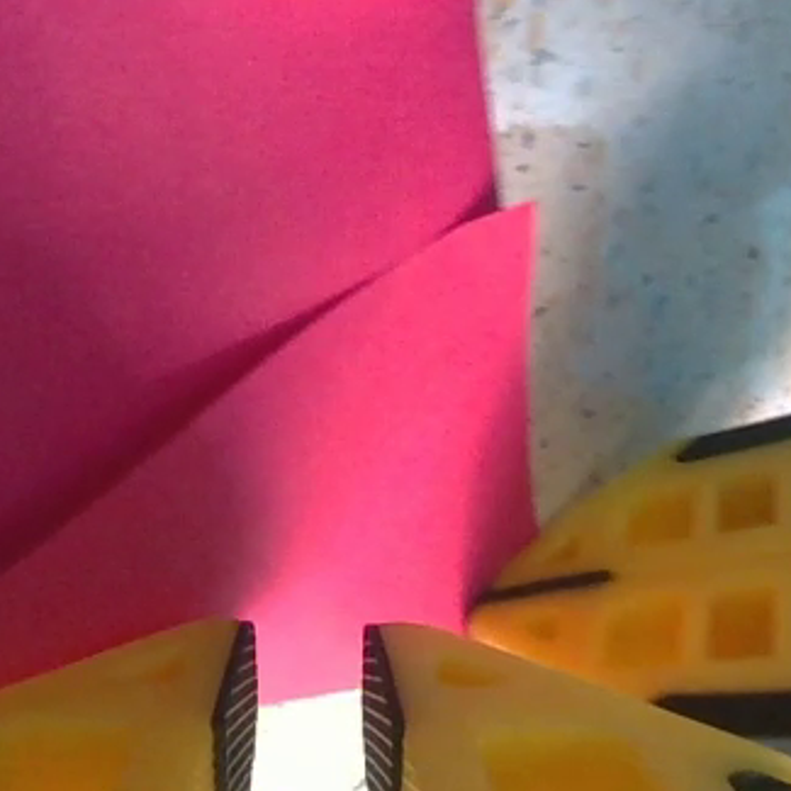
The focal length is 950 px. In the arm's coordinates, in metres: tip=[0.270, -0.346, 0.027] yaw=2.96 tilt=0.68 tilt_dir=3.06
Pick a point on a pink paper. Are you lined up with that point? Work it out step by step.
Pink paper: at (349, 490)
Going straight down, the gripper lands at: (229, 591)
Offset right in the image ~ 0.017 m
Offset up in the image ~ 0.006 m
Image right, in the arm's axes = (cos(yaw), sin(yaw)) = (cos(2.96), sin(2.96)) = (-0.984, 0.181)
Image up, in the arm's axes = (-sin(yaw), cos(yaw)) = (-0.181, -0.984)
Move = offset right * image right + offset up * image up = 0.017 * (-0.984, 0.181) + 0.006 * (-0.181, -0.984) = (-0.018, -0.003) m
Target = tip + move = (0.270, -0.346) + (-0.018, -0.003) = (0.252, -0.349) m
Length of the move = sqrt((-0.018)**2 + (-0.003)**2) = 0.018 m
Lined up (within 0.02 m)? 0.018 < 0.02, so yes
